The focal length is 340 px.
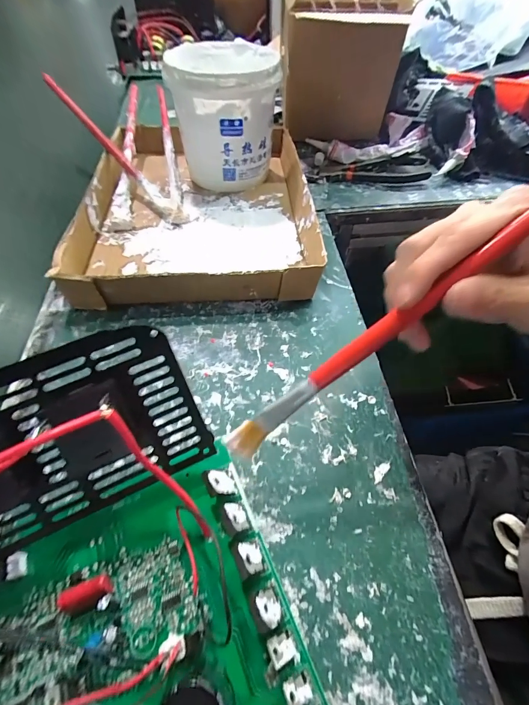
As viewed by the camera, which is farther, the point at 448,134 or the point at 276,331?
the point at 448,134

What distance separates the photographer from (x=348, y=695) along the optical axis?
6.19 inches

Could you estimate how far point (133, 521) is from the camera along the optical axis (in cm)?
19.6

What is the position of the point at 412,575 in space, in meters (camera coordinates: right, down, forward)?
(0.082, 0.123, 0.186)

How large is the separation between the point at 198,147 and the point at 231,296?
19.7 cm

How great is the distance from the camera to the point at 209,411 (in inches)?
9.57

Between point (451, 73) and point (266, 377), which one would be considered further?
point (451, 73)

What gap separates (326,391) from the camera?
25.3cm

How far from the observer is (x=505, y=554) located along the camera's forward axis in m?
0.318

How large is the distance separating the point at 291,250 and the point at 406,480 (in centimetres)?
24.3

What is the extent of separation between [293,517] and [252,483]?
32 mm

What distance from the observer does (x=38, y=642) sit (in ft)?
0.538

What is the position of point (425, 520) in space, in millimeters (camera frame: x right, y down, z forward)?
(97, 102, 203)

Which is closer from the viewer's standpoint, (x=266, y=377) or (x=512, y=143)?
(x=266, y=377)

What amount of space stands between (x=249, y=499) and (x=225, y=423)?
5.4 cm

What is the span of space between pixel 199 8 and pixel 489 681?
117.4 centimetres

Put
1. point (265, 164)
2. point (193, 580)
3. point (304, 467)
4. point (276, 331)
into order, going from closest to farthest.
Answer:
point (193, 580)
point (304, 467)
point (276, 331)
point (265, 164)

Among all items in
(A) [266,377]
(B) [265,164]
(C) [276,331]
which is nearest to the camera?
(A) [266,377]

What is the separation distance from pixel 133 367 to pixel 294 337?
143 mm

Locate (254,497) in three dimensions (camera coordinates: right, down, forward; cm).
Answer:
(-0.6, 9.0, 20.9)

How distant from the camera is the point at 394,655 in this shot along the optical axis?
6.53 inches

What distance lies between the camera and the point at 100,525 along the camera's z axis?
0.635 feet

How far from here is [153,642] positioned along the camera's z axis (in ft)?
0.543
